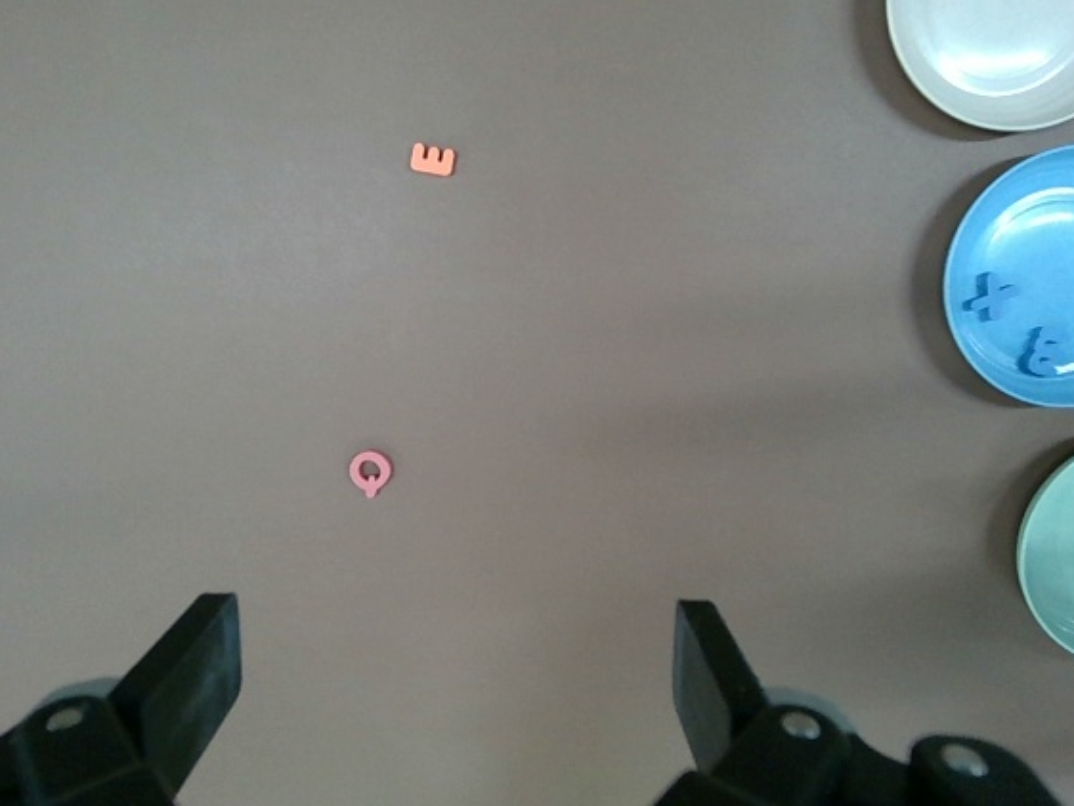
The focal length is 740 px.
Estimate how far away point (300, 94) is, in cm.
56.9
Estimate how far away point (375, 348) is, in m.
0.595
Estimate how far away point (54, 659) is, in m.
0.638
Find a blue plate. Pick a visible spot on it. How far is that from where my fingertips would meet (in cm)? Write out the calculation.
Where the fingertips would meet: at (458, 635), depth ≈ 16.4 cm
Blue plate: at (1027, 270), depth ≈ 56.8 cm
Ahead = object depth - fingertip depth = 56.8 - 16.4 = 40.4 cm
Right of the fingertips ≈ 41.4 cm
Down from the fingertips ≈ -12.8 cm
Straight-line distance = √(ahead² + right² + down²) = √(40.4² + 41.4² + (-12.8)²) = 59.2 cm
